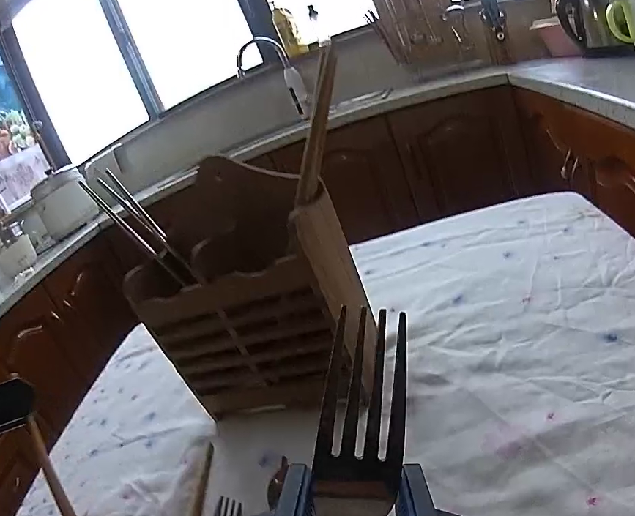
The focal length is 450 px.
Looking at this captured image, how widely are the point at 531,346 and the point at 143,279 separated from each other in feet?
0.925

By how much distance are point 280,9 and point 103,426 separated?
170.1 centimetres

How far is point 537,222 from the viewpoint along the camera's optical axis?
0.438 metres

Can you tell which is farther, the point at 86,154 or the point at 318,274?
the point at 86,154

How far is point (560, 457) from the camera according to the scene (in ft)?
0.632

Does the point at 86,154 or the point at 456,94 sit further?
the point at 86,154

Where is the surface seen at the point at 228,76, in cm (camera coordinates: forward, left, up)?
(195.8, 41.4, 85.9)

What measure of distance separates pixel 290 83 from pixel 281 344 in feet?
4.926

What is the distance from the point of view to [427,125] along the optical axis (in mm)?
1196

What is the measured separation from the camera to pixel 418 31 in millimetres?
1407

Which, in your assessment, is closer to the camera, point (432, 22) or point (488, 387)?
point (488, 387)

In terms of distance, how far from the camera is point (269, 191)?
0.313 metres

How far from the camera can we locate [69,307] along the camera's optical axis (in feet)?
4.304

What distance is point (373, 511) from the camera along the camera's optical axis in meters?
0.099

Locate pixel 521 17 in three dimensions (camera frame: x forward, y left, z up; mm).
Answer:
(1362, -695, 925)

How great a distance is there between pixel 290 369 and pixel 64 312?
4.143 feet

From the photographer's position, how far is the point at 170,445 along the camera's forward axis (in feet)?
1.108

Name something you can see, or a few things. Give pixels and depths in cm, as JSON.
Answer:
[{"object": "steel fork", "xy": [355, 477], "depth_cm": 10.3}]
